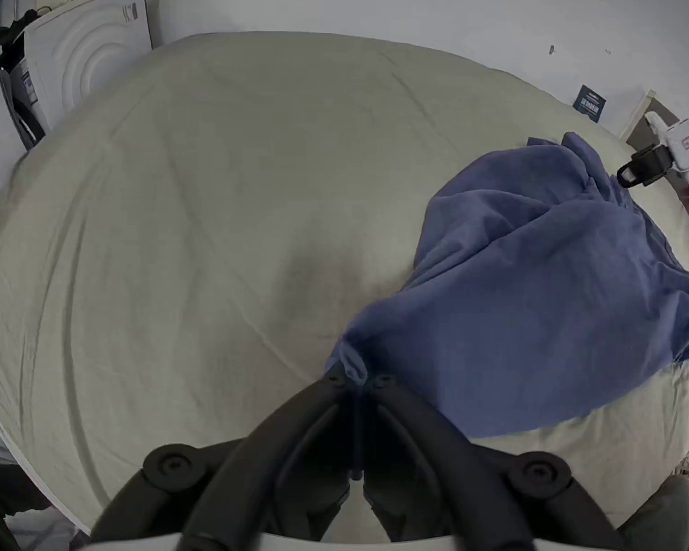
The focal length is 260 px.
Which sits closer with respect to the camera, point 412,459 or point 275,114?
point 412,459

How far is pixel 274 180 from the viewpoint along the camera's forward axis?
185 millimetres

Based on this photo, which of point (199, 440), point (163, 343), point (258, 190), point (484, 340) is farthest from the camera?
point (258, 190)

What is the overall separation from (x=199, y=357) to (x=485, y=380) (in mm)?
169

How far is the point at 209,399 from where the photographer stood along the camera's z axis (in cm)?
11.2

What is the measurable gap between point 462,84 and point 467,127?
9.42 inches

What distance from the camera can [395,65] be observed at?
1.271 feet

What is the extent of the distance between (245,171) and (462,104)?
13.50 inches

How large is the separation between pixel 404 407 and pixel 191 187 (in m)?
0.21

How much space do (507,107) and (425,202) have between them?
0.39m

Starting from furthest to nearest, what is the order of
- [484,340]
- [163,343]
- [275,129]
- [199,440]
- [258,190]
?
1. [275,129]
2. [258,190]
3. [484,340]
4. [163,343]
5. [199,440]

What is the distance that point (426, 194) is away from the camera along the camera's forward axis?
19.2cm

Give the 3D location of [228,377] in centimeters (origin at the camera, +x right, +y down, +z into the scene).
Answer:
(-5.9, 5.3, 11.9)

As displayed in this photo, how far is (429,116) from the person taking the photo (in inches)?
10.54

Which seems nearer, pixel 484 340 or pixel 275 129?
pixel 484 340

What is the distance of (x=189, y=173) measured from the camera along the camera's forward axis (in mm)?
185

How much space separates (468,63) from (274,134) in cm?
80.0

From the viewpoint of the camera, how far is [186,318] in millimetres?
131

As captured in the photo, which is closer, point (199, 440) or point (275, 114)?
point (199, 440)

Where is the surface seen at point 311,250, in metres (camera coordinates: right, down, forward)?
(-0.020, -0.015, 0.158)

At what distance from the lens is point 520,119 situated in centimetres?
33.1

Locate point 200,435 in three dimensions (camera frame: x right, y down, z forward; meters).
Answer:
(-0.073, 0.082, 0.103)

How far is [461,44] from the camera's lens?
0.60m
